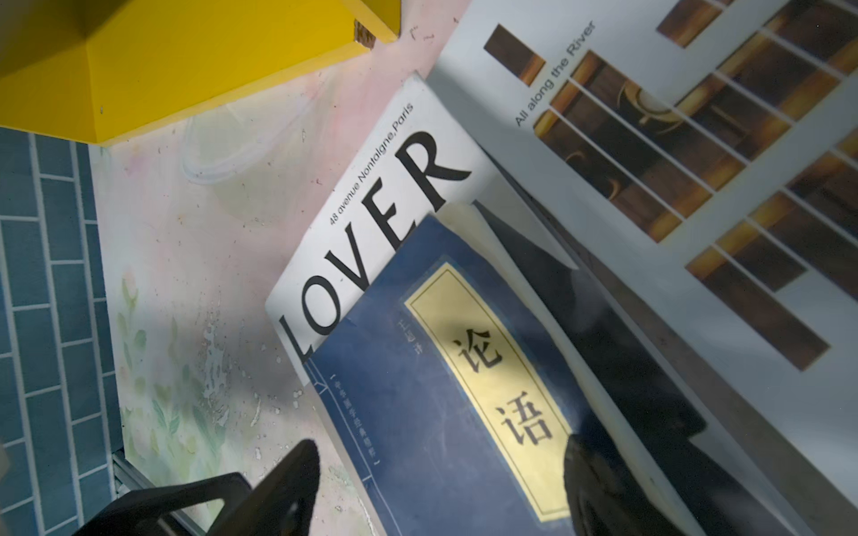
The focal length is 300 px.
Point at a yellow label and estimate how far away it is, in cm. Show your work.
Location: (525, 423)
Opposite edges: (475, 409), (535, 371)
Apparent size = √((535 - 475)² + (409 - 371)²) = 71 px
True size ≈ 2.7 cm
Depth = focal length · true size / apparent size = 300 · 2.7 / 71 = 11.4 cm
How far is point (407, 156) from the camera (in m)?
0.14
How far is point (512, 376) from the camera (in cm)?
11.3
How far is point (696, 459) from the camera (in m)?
0.10
